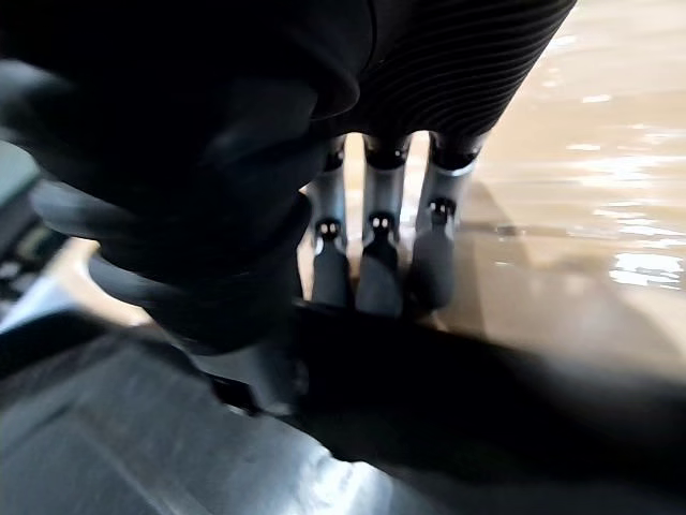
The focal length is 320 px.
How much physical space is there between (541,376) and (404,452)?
5.8cm

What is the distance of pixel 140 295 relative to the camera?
0.218ft

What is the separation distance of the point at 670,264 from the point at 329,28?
0.154 m

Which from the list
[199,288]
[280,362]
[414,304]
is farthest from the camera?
[414,304]

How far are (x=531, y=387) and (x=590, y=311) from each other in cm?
4.2

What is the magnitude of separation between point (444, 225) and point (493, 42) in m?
0.077

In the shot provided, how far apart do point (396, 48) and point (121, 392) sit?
20.4 cm

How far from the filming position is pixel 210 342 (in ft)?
0.268

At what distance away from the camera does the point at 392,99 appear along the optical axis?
8.3 cm

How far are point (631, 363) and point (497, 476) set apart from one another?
63 mm

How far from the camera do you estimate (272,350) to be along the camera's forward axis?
0.303 ft

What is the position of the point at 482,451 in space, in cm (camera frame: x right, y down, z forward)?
(5.2, 6.4, 11.3)

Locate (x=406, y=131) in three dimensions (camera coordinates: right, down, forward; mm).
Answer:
(22, -43, 100)

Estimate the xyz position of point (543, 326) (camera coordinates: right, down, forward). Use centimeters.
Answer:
(8.4, 2.3, 12.9)

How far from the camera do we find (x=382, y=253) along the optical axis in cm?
14.5

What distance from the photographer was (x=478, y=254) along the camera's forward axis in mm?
149

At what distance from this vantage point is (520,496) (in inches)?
4.10

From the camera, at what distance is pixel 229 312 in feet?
0.248

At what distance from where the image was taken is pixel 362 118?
0.300ft

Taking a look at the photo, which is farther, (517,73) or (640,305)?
(640,305)

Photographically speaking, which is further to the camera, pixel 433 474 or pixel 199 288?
pixel 433 474

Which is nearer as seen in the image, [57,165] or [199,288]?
[57,165]

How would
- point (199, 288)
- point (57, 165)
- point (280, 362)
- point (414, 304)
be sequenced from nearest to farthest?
point (57, 165) → point (199, 288) → point (280, 362) → point (414, 304)
